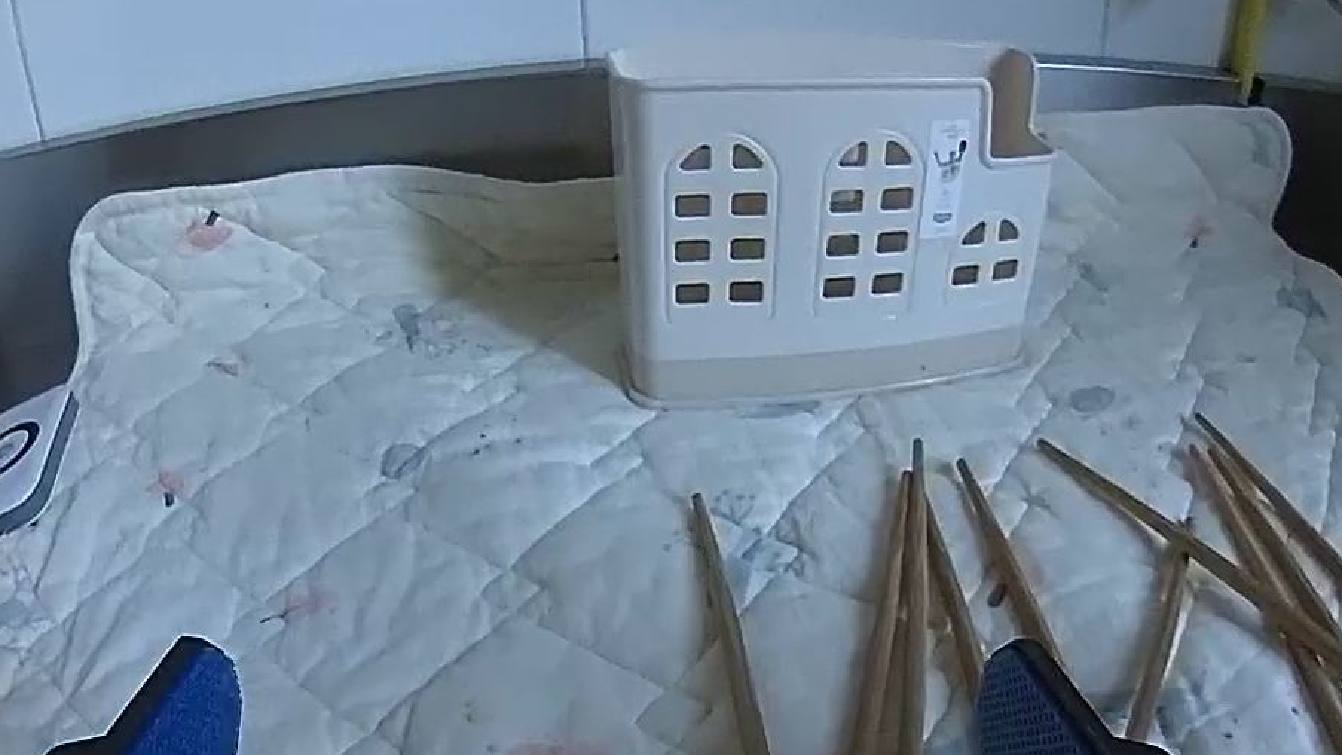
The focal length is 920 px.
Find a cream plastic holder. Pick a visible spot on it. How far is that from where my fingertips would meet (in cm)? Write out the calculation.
Where the fingertips would meet: pixel (607, 628), depth ≈ 13.1 cm
Cream plastic holder: pixel (827, 208), depth ≈ 35.0 cm
Ahead = object depth - fingertip depth = 35.0 - 13.1 = 21.9 cm
Right of the fingertips ≈ 8.6 cm
Down from the fingertips ≈ -10.6 cm
Distance = √(ahead² + right² + down²) = √(21.9² + 8.6² + (-10.6)²) = 25.8 cm
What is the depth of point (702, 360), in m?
0.385
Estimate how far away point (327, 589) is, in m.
0.308
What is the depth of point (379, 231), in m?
0.477
